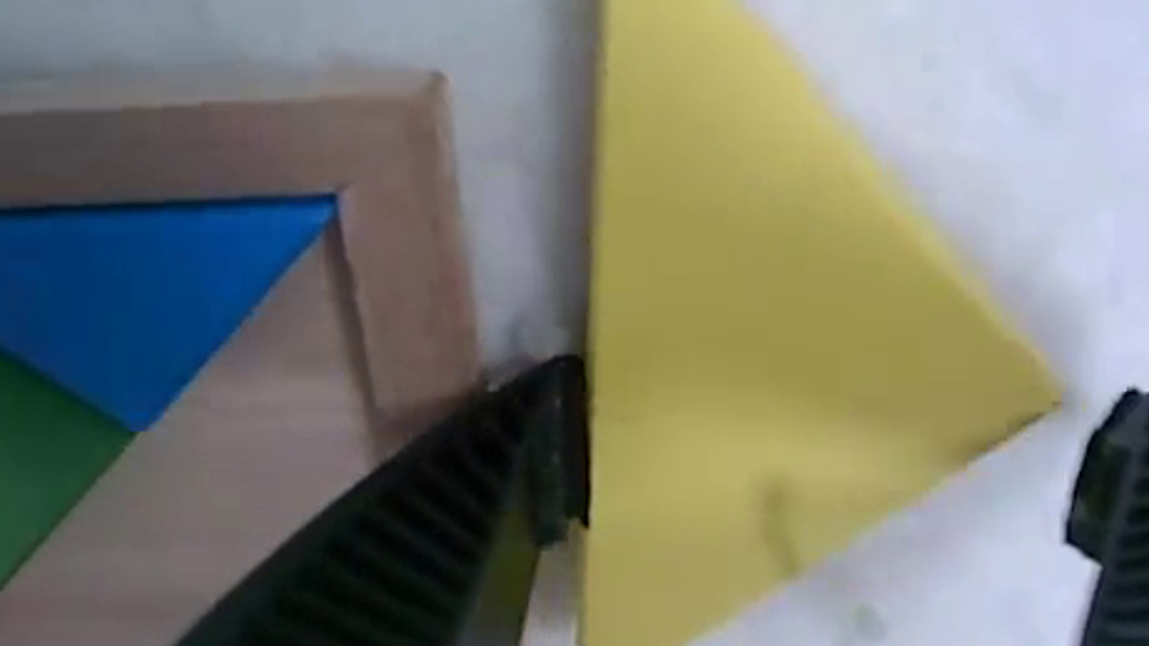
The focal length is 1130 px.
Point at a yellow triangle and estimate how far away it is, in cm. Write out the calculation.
Pixel: (758, 380)
Edge pixels: (593, 282), (986, 293)
Size in pixels = √((986 - 593)² + (293 - 282)²) = 393 px
Physical size ≈ 4.2 cm
Distance from the camera = focal length × physical size / size in pixels = 1130 × 4.2 / 393 = 12.1 cm
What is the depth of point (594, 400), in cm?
12.7
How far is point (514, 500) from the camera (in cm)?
11.0
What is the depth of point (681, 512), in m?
0.133
